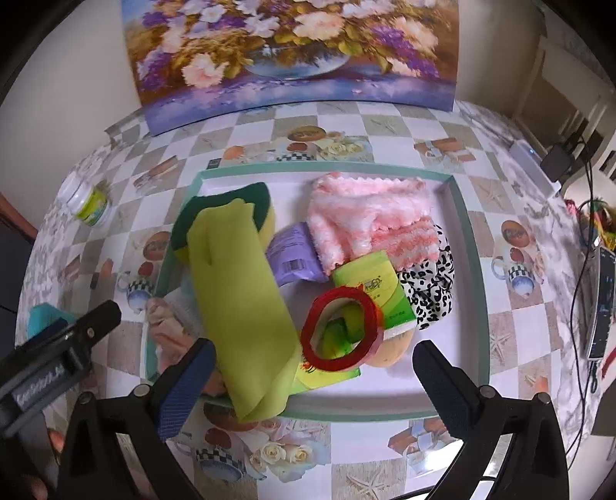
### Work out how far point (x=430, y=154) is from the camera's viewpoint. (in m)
It's about 0.266m away.

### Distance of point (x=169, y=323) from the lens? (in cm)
It's about 14.5cm away.

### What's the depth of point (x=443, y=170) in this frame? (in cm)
It's 25.5cm away.

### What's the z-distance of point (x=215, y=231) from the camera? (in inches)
I'd estimate 6.9in.

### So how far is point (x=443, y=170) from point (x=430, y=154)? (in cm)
Close to 3.2cm.

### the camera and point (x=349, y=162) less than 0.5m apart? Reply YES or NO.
YES

